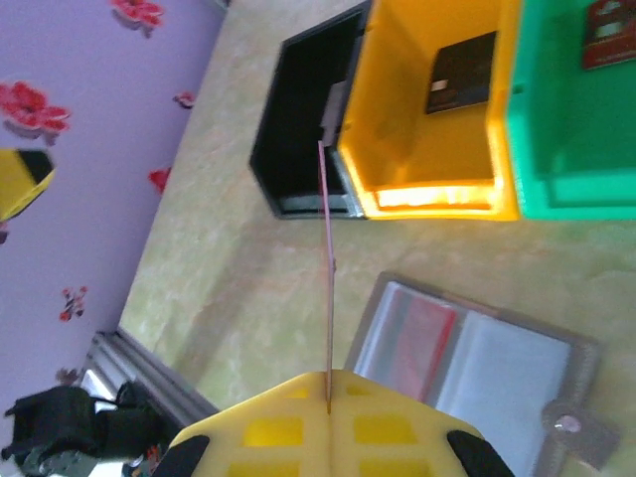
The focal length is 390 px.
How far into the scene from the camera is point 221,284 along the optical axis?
0.50 meters

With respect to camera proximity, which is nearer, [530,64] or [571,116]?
[530,64]

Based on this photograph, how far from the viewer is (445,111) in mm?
327

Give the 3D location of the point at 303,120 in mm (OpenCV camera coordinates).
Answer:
(-19, -128, 416)

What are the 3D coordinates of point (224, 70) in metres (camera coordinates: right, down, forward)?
(-0.171, -0.299, 0.681)

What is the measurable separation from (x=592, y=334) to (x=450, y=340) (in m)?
0.08

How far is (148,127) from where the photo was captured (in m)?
0.76

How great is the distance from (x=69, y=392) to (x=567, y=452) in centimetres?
47.9

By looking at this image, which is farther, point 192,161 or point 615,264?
point 192,161

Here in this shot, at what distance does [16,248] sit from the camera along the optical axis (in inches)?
25.14

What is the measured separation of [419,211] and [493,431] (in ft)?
0.50

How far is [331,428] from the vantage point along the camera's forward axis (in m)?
0.07

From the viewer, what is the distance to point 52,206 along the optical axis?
0.67 m

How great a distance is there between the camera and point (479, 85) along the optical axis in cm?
30.6

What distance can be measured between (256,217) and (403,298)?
0.804 ft

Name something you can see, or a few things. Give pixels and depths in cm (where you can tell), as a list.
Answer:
- flat grey folding card holder (477, 363): 25.1 cm
- dark card (460, 83): 32.0 cm
- reddish card (421, 333): 28.2 cm
- thin red credit card (331, 281)

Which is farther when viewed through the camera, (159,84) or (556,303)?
(159,84)

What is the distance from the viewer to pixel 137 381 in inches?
22.44
